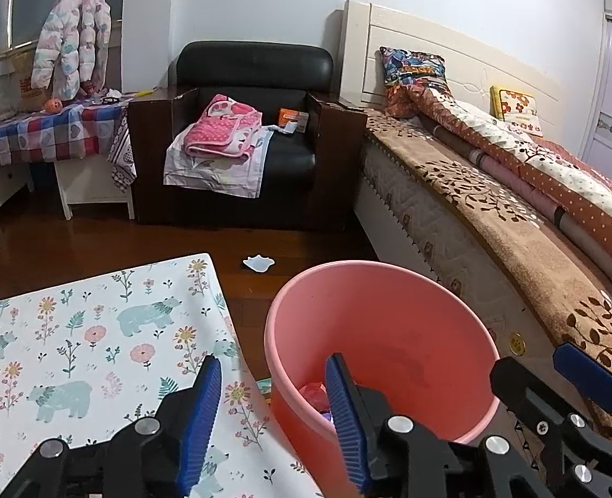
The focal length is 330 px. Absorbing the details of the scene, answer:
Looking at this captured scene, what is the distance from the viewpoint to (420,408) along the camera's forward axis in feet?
1.180

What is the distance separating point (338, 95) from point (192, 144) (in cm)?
91.9

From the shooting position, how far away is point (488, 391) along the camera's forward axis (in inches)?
9.69

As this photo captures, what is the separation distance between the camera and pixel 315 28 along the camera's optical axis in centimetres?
157.0

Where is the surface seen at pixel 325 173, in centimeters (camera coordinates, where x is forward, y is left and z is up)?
(127.3, -7.9, 29.4)

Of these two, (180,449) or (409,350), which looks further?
(409,350)

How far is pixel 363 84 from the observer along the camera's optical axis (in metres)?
1.631

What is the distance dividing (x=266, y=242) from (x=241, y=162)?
33.8 centimetres

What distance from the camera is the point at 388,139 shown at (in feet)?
3.669

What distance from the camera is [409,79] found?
4.917 ft

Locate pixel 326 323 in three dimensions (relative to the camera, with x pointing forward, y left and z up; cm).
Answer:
(37.1, -2.4, -8.4)

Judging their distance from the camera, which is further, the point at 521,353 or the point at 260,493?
the point at 521,353

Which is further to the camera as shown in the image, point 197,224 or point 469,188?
point 197,224

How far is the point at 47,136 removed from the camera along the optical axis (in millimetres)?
1009

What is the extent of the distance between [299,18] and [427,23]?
0.714 m

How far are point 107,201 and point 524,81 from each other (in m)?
2.585

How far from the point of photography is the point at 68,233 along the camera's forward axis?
3.975ft

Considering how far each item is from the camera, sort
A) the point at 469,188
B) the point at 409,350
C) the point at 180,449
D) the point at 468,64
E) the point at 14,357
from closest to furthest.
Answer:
the point at 180,449
the point at 14,357
the point at 409,350
the point at 469,188
the point at 468,64

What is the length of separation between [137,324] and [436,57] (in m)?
1.924

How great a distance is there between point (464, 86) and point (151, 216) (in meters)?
1.856

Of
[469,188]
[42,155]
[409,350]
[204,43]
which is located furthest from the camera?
[204,43]

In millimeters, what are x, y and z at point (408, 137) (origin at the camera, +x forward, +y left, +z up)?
(1136, -380, 415)

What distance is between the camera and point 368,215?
4.128 ft
